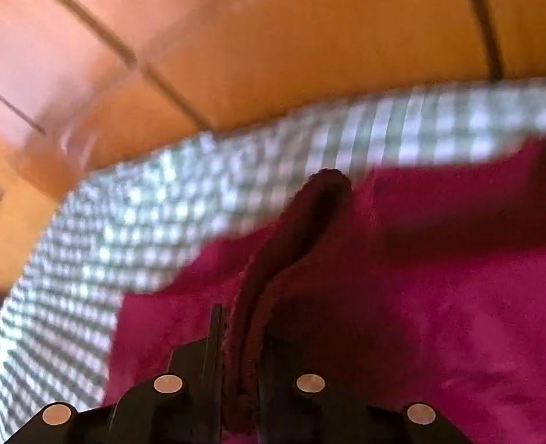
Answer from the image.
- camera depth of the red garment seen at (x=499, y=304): 16 cm
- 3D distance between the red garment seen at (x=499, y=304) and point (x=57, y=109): 66 cm
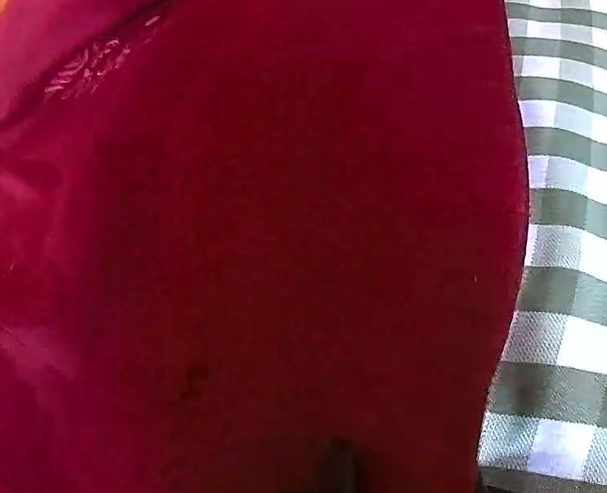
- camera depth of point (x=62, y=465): 13 cm
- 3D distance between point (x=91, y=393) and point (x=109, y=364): 1 cm
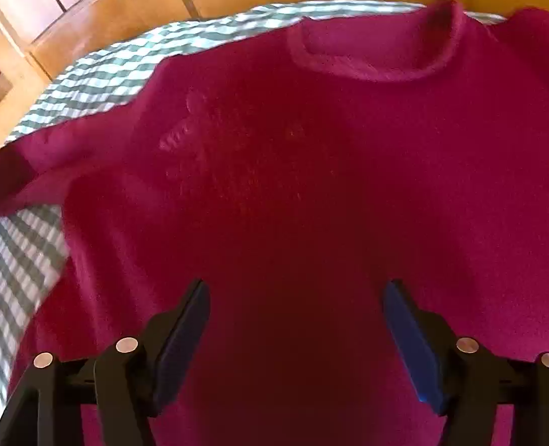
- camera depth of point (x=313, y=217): 14 cm
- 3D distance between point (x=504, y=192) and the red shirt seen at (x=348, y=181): 7 cm
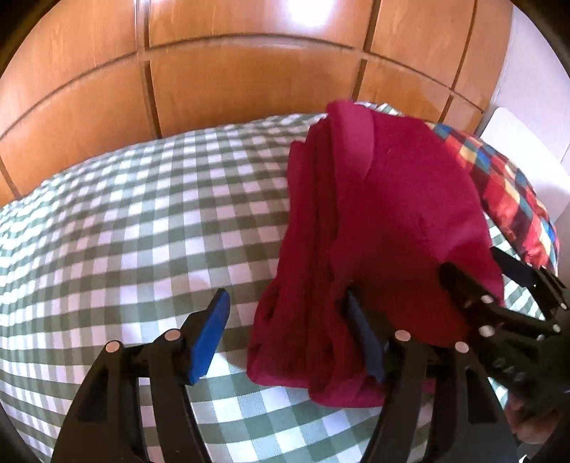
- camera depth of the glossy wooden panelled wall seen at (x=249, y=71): 27 cm
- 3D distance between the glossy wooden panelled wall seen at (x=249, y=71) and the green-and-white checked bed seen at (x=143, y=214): 28 cm
